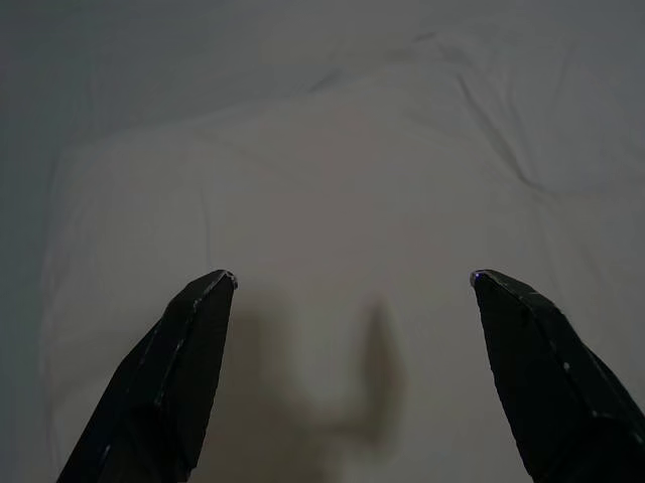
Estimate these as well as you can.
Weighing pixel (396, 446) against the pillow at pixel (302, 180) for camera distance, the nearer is pixel (396, 446).
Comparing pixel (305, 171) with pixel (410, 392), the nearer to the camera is pixel (410, 392).
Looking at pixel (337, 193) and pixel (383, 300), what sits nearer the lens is pixel (383, 300).
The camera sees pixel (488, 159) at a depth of 22.8 cm.
